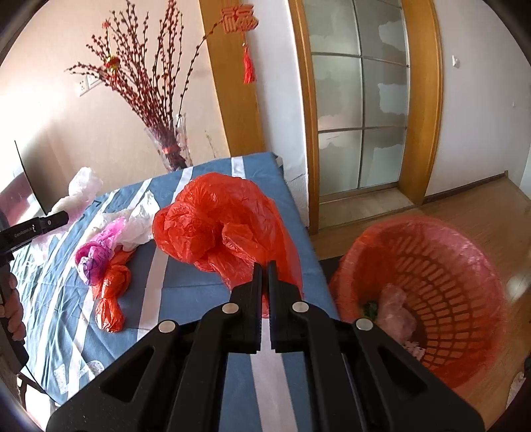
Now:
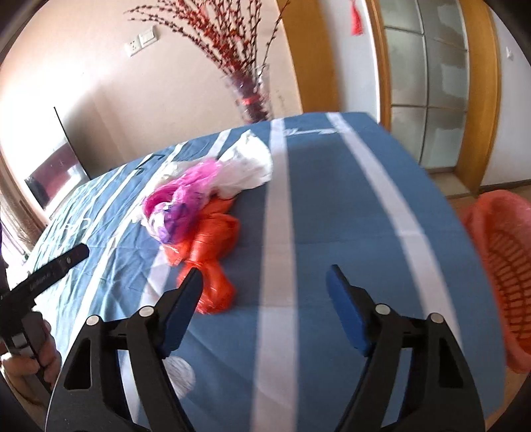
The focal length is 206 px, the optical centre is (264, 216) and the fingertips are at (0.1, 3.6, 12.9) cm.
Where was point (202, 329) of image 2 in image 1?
[108, 342]
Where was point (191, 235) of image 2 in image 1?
[101, 280]
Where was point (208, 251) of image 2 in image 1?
[109, 291]
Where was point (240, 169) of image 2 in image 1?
[139, 226]
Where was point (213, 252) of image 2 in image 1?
[112, 292]
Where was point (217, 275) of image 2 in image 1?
[114, 308]
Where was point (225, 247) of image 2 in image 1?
[120, 289]
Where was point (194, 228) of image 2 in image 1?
[103, 275]
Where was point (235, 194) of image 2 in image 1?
[134, 247]
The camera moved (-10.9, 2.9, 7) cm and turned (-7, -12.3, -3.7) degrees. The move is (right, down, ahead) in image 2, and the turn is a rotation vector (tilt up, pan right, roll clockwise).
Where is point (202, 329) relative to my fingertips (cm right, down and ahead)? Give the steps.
Same point in image 1: (108, 342)
Lens distortion: too large to triangulate
Depth by eye: about 14.4 cm
Right of the camera: about -5.1 cm
Down from the camera: about 9.3 cm
From the fingertips = (right, down, depth) - fingertips = (-5.1, 9.3, 14.4) - (0.1, 3.6, 12.9) = (-5.2, 5.7, 1.5) cm
Would closing now pinch that exact spot? no
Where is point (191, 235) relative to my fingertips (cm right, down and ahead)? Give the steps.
Same point in image 1: (101, 280)
Lens distortion: too large to triangulate
Depth by eye: about 18.4 cm
Right of the camera: about -6.9 cm
Down from the camera: about 1.8 cm
From the fingertips = (right, down, depth) - fingertips = (-6.9, 1.8, 18.4) - (0.1, 3.6, 12.9) = (-7.0, -1.8, 5.5) cm
Would closing now pinch that exact spot? no
